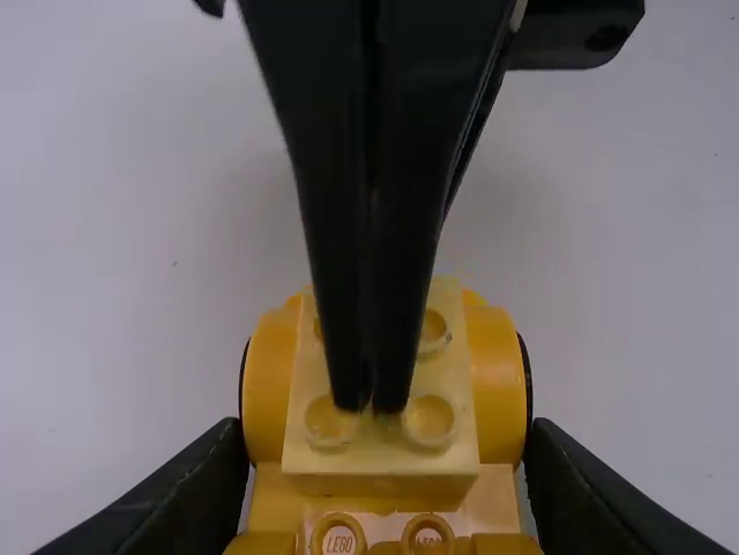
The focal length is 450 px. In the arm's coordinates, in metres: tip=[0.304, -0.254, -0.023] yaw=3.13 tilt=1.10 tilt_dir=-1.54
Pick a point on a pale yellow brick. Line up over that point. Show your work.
Pale yellow brick: pixel (382, 461)
Spot straight below the gripper: (381, 445)
Error right in the picture ≈ 0.002 m
Error up in the picture ≈ -0.009 m
Picture right, in the arm's axes = (cos(yaw), sin(yaw)) = (cos(3.13), sin(3.13)) = (-1.000, 0.012)
Picture up, in the arm's axes = (-sin(yaw), cos(yaw)) = (-0.012, -1.000)
Move = error right × picture right + error up × picture up = 0.002 × (-1.000, 0.012) + (-0.009) × (-0.012, -1.000) = (-0.002, 0.009) m
New position = tip + move = (0.304, -0.254) + (-0.002, 0.009) = (0.302, -0.245) m
Length of the move = √((-0.002)² + 0.009²) = 0.009 m
Lined up to begin with (within 0.02 m)? 0.009 < 0.02, so yes
